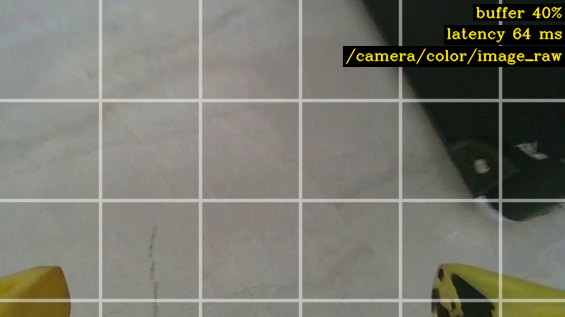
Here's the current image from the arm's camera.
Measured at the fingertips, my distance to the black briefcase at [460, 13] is 145 millimeters.
